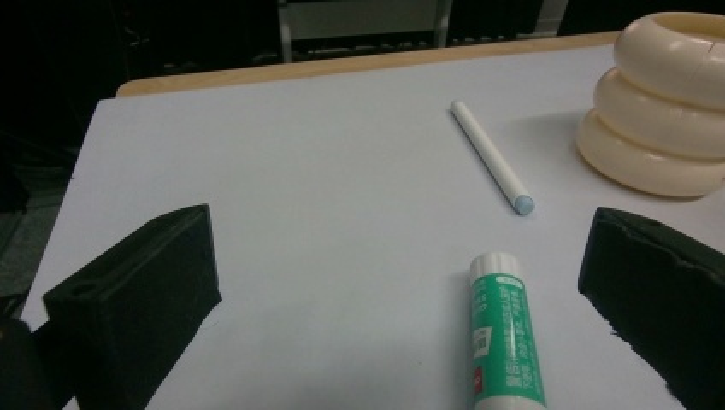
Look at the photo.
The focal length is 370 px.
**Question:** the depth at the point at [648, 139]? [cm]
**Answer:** 24cm.

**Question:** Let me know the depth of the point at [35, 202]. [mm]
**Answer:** 1169mm.

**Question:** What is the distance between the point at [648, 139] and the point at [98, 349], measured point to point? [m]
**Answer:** 0.29m.

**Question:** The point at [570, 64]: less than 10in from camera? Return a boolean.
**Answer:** False

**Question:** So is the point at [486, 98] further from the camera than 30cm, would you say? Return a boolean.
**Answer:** True

